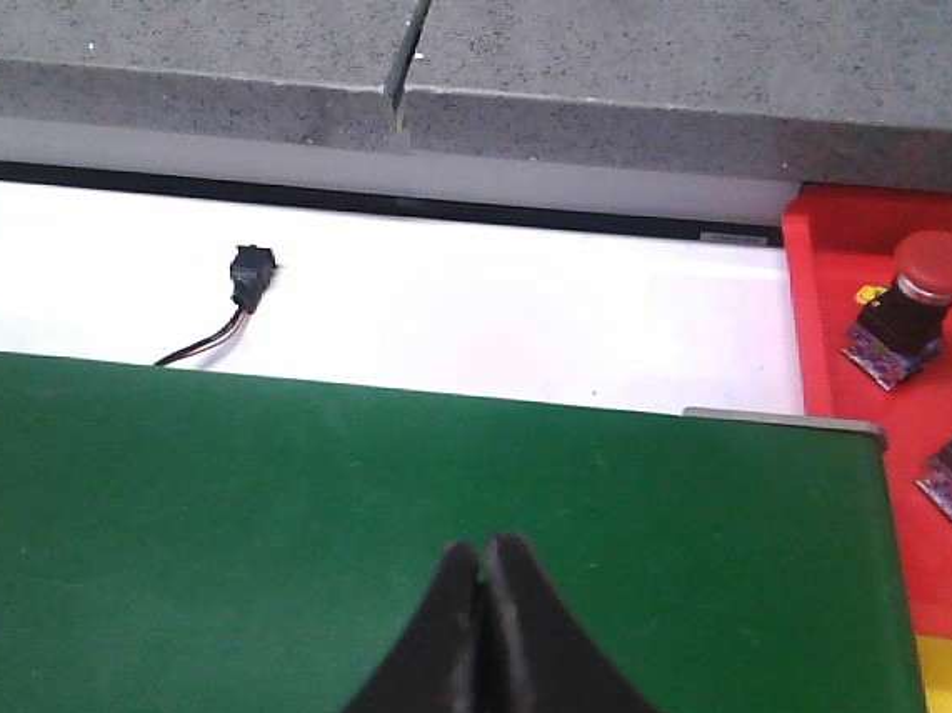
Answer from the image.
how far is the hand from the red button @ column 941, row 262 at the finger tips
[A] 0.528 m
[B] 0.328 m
B
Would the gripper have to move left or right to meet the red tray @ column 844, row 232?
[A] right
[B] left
A
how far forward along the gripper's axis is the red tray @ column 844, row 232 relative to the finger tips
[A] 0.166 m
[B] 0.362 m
B
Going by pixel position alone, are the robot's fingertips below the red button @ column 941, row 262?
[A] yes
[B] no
A
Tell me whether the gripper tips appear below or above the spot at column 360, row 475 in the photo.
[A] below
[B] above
A
